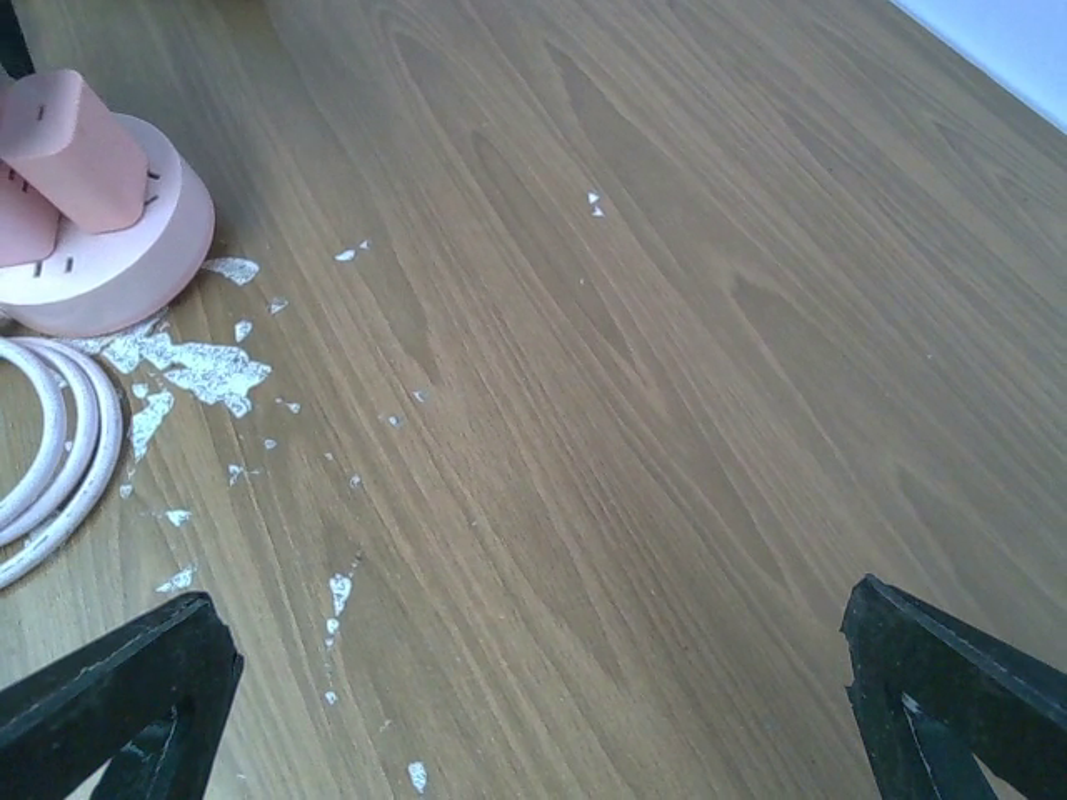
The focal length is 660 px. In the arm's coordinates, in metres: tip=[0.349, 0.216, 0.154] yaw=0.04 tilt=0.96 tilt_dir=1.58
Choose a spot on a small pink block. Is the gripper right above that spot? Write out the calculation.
Small pink block: pixel (64, 142)
Where the gripper would land: (520, 702)
Gap right in the image ≈ -0.162 m
Gap up in the image ≈ 0.173 m
Image right, in the arm's axes = (cos(yaw), sin(yaw)) = (cos(0.04), sin(0.04)) = (0.999, 0.040)
Image up, in the arm's axes = (-sin(yaw), cos(yaw)) = (-0.040, 0.999)
Move = gap right × image right + gap up × image up = -0.162 × (0.999, 0.040) + 0.173 × (-0.040, 0.999) = (-0.169, 0.166) m
Target = tip + move = (0.349, 0.216) + (-0.169, 0.166) = (0.180, 0.382) m
Length of the move = √((-0.169)² + 0.166²) = 0.237 m
Lined up (within 0.02 m)? 0.237 ≥ 0.02, so no
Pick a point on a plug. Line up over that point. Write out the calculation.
Plug: pixel (105, 212)
Where the gripper would land: (520, 702)
Gap right in the image ≈ -0.163 m
Gap up in the image ≈ 0.170 m
Image right, in the arm's axes = (cos(yaw), sin(yaw)) = (cos(0.04), sin(0.04)) = (0.999, 0.040)
Image up, in the arm's axes = (-sin(yaw), cos(yaw)) = (-0.040, 0.999)
Move = gap right × image right + gap up × image up = -0.163 × (0.999, 0.040) + 0.170 × (-0.040, 0.999) = (-0.170, 0.163) m
Target = tip + move = (0.349, 0.216) + (-0.170, 0.163) = (0.179, 0.379) m
Length of the move = √((-0.170)² + 0.163²) = 0.236 m
Lined up already (within 0.02 m)? 0.236 ≥ 0.02, so no
